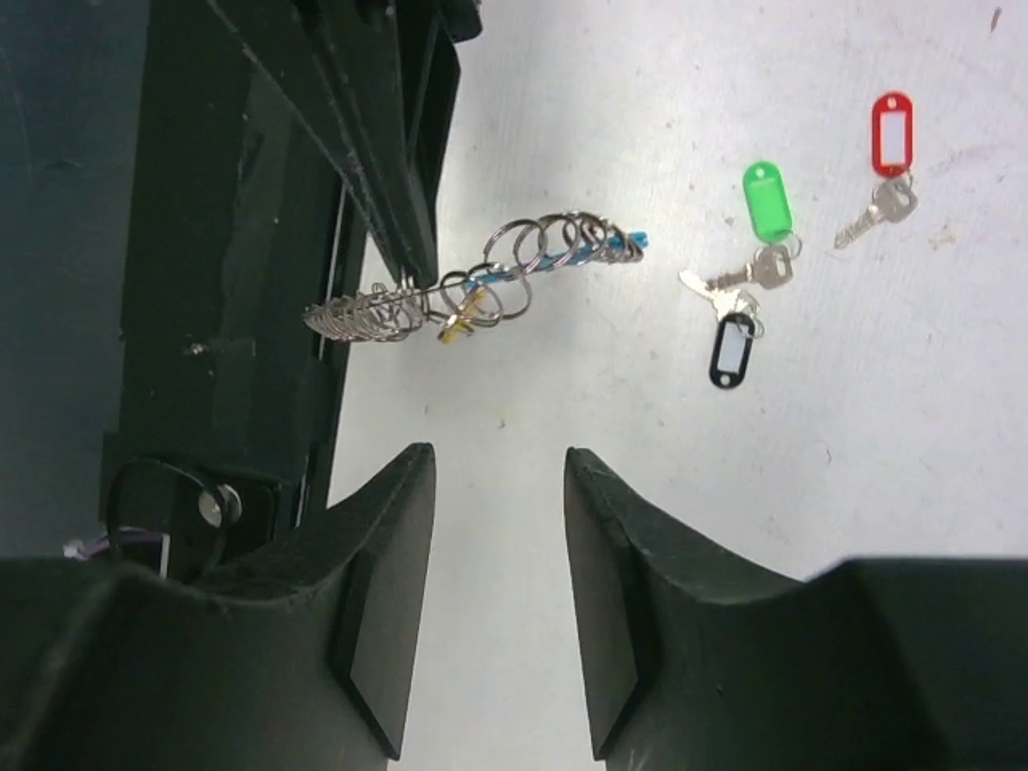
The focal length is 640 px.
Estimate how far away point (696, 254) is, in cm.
39.1
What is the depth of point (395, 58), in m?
0.158
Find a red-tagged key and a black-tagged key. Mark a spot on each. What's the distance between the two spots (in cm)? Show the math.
Red-tagged key: at (893, 108), depth ~ 37.2 cm
Black-tagged key: at (736, 330), depth ~ 39.1 cm
Offset in the image plane ~ 15.7 cm
Depth offset = 39.1 - 37.2 = 1.9 cm
Distance = sqrt(offset in the image plane**2 + depth offset**2) = sqrt(15.7**2 + 1.9**2) = 15.8 cm
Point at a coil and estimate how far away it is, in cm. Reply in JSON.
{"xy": [466, 304], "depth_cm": 21.1}
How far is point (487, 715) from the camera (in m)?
0.439
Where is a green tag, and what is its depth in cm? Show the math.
Pixel: (762, 180)
Opposite edges: (757, 163), (777, 241)
Apparent size = sqrt((777 - 757)**2 + (241 - 163)**2) = 81 px
Real size ~ 4.8 cm
Depth = focal length * real size / apparent size = 640 * 4.8 / 81 = 37.9 cm
